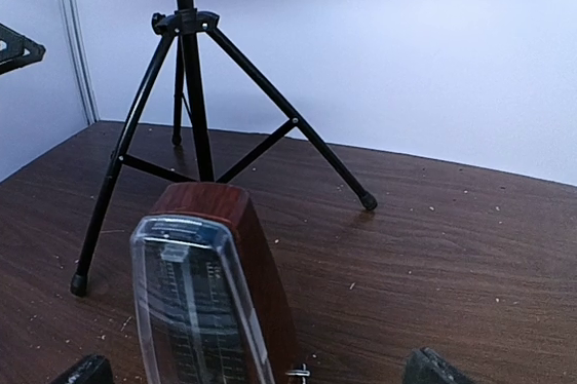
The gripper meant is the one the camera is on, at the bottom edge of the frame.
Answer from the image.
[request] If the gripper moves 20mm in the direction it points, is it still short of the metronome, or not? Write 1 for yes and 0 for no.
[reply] 1
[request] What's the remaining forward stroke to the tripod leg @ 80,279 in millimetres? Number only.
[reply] 211
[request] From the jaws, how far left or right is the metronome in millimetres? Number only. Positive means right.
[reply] -16
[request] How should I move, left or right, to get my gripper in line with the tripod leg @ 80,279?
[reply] left
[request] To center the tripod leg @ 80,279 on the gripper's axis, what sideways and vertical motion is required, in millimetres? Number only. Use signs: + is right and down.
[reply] (-189, 137)
